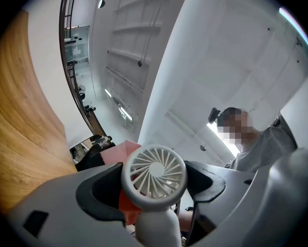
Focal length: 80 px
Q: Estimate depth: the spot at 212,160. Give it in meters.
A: 2.570
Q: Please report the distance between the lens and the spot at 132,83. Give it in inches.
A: 147.3
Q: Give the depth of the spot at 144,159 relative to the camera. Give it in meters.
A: 0.095
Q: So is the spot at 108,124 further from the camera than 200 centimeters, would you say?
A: Yes.
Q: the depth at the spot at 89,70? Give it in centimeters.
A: 361.4
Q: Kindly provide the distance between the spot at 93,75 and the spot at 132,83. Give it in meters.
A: 3.358
